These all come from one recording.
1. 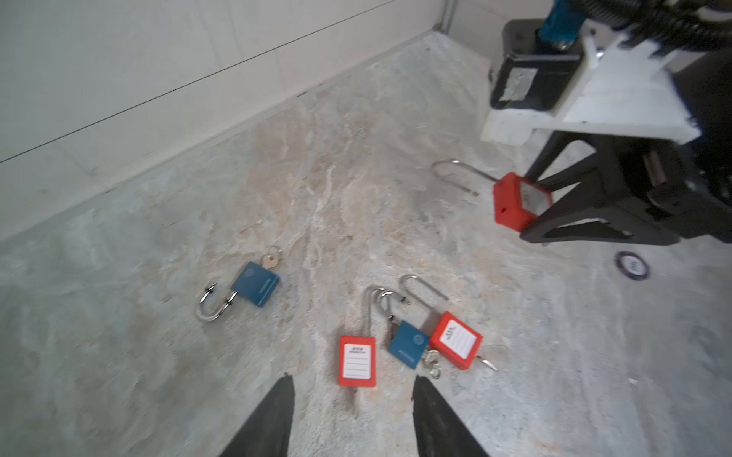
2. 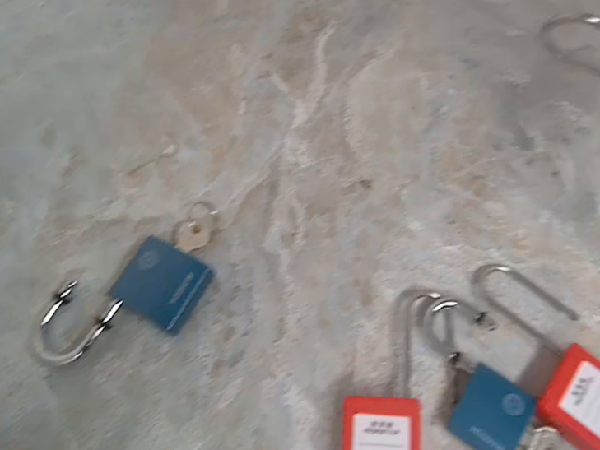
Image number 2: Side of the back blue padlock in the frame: left.
